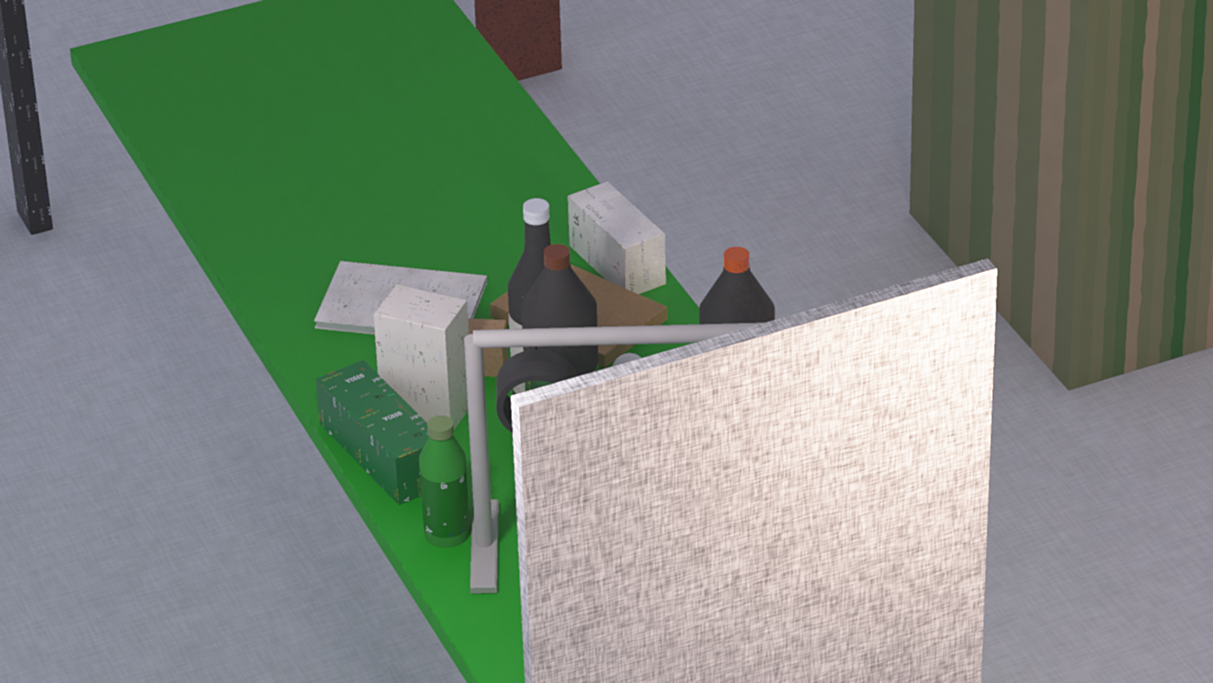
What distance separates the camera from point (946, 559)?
4.55 meters

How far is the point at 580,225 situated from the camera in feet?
17.23

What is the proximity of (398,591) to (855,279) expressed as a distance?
1057 millimetres

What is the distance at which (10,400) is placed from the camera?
6590 mm

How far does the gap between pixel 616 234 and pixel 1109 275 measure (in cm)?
146.9

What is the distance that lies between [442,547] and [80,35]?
2.86m

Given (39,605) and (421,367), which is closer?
(421,367)

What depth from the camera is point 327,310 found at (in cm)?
518.1

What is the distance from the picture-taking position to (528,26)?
724.1cm

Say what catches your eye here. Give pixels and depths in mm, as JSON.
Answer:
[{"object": "bottle", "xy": [444, 485], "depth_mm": 4763}]

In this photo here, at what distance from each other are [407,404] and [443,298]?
13.5 cm

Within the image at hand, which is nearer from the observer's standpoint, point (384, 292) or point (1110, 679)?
point (384, 292)

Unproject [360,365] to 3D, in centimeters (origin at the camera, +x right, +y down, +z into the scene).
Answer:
(-29.7, 2.9, 498.9)

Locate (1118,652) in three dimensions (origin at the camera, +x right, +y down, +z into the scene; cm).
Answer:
(74.8, 45.3, 603.4)

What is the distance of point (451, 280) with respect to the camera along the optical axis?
522.7 centimetres

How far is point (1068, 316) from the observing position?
254.35 inches

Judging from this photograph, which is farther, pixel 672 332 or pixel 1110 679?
pixel 1110 679

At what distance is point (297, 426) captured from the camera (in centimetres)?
651.5
